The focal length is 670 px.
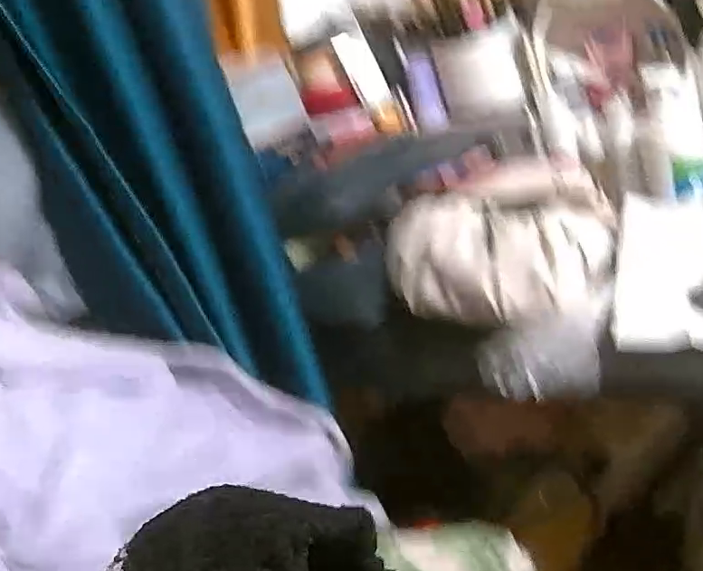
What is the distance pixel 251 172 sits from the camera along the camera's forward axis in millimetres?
535

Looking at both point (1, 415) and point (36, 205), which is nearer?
point (1, 415)

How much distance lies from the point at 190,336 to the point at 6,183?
197 mm

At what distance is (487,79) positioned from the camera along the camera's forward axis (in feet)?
2.617

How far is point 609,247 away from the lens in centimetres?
61.3

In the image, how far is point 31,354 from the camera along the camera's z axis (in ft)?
1.528

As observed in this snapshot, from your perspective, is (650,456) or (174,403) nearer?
(174,403)

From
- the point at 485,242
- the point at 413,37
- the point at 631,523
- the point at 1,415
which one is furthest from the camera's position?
the point at 631,523

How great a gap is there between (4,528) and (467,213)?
46.1 centimetres

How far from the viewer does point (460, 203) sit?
63.6 cm

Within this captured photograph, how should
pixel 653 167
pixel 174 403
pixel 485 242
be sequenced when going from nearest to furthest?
pixel 174 403
pixel 485 242
pixel 653 167

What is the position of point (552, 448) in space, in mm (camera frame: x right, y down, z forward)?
(291, 218, 923)

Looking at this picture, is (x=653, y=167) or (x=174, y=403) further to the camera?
(x=653, y=167)

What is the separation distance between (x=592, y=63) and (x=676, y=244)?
331 millimetres

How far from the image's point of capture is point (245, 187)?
1.743 feet

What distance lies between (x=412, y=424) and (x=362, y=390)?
38.1cm

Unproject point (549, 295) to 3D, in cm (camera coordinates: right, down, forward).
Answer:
(16.4, 0.3, 55.0)

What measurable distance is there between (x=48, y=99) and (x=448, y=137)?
50.3cm

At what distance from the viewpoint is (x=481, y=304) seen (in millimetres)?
580

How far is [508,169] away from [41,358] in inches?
19.25

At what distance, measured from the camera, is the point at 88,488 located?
0.368 meters

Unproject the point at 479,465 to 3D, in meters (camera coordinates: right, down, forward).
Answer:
(0.179, 0.236, 0.893)

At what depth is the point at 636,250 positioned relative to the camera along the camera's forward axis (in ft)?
2.029
